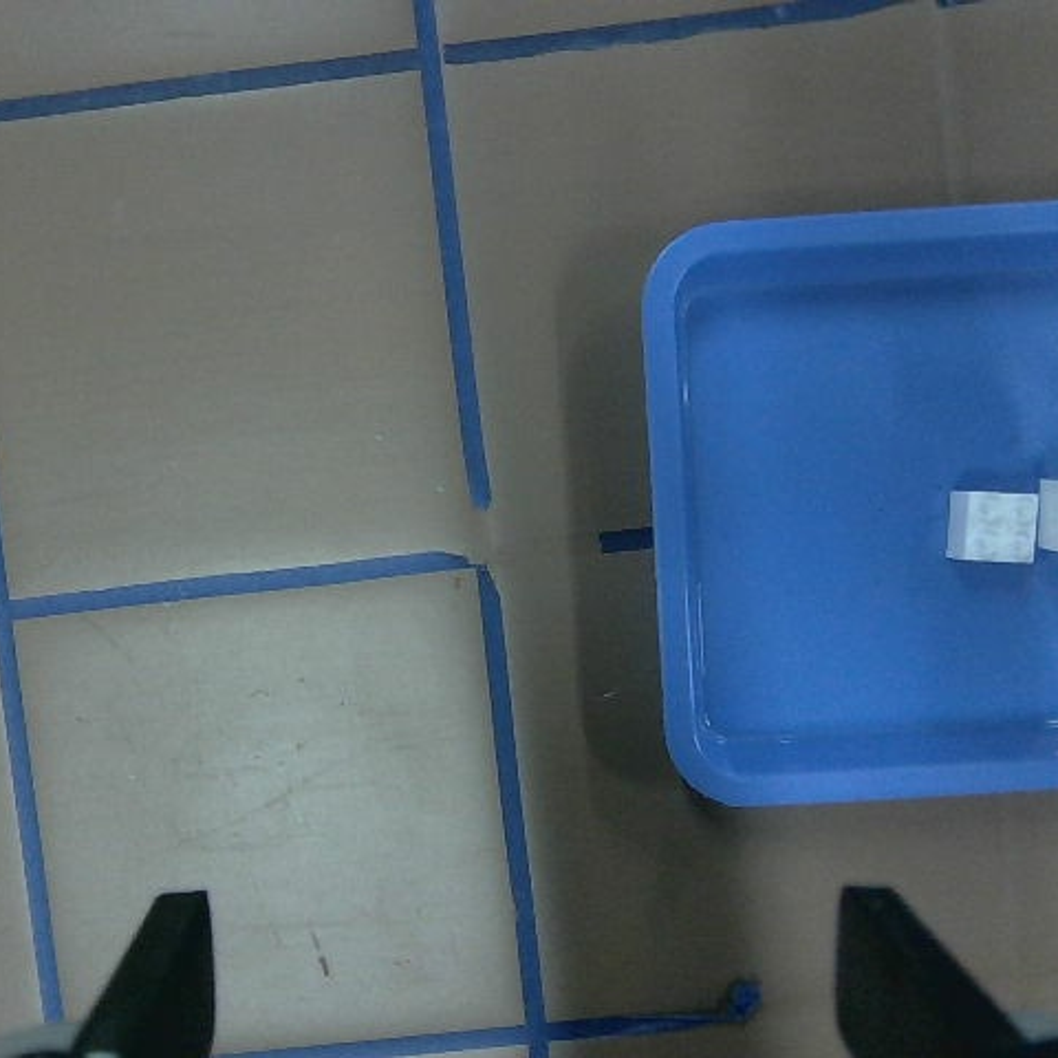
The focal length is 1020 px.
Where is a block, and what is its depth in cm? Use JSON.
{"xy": [990, 523], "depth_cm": 47.1}
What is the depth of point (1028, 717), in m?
0.495
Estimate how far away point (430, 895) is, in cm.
50.8
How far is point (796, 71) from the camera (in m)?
0.485
